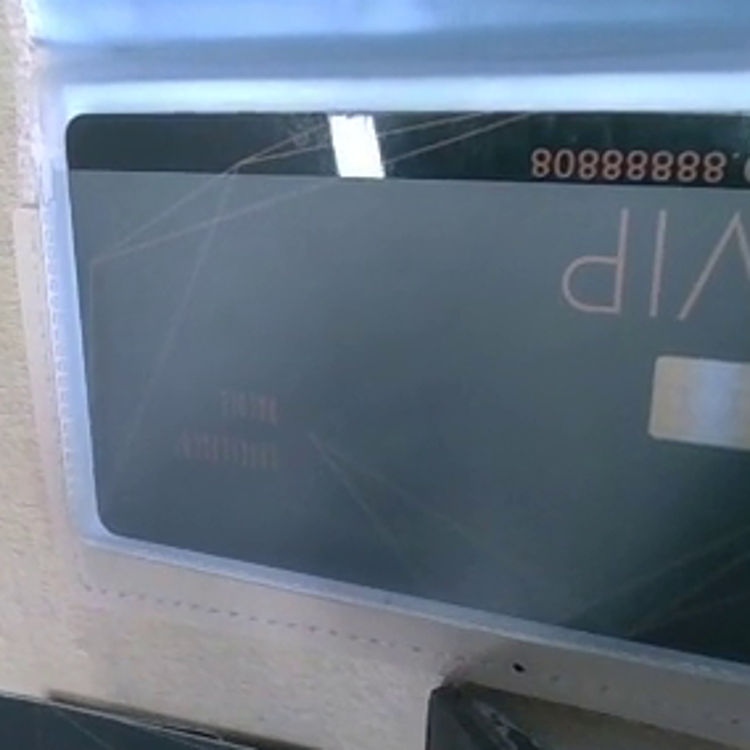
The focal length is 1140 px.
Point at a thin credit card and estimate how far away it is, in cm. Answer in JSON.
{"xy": [460, 326], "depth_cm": 11.9}
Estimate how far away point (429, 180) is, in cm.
11.6
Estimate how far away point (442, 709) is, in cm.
13.4
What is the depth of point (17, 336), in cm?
16.2
